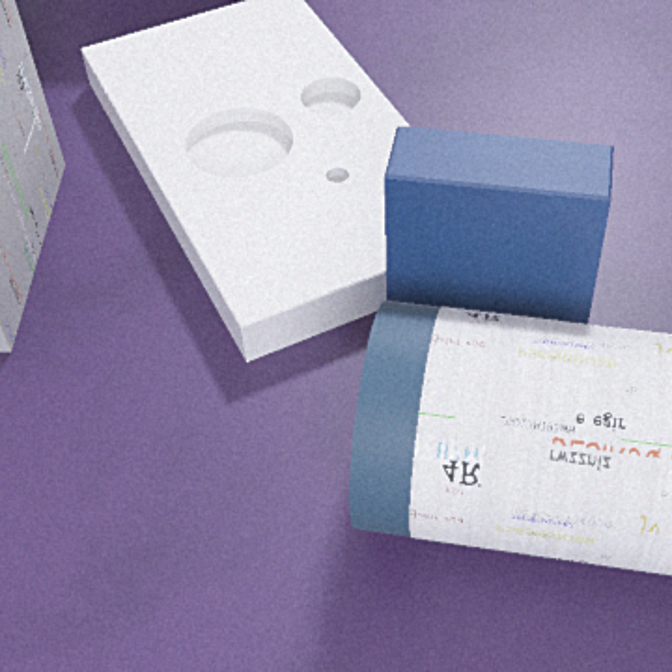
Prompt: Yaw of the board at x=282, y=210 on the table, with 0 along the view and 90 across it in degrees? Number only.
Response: 22

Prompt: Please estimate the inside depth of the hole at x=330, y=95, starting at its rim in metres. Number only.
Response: 0.007

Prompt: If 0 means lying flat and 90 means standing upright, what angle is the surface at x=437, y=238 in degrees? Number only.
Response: 90

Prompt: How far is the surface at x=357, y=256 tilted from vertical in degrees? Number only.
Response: 90

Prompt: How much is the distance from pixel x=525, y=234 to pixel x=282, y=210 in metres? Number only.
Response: 0.108

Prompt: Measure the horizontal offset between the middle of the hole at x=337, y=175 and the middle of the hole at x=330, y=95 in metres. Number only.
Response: 0.044

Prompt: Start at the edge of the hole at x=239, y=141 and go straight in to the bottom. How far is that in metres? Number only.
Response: 0.006

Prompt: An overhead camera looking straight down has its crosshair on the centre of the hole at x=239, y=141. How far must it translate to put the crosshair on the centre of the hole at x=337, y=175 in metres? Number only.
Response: 0.039

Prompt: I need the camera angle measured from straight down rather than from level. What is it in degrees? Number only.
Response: 41

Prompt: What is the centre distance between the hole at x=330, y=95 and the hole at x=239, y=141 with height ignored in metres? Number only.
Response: 0.040

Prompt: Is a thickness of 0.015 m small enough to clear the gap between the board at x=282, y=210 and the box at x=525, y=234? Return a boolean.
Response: false

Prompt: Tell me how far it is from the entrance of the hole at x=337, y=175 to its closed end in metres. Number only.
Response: 0.004

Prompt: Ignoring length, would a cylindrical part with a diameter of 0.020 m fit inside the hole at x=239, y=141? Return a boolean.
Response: true

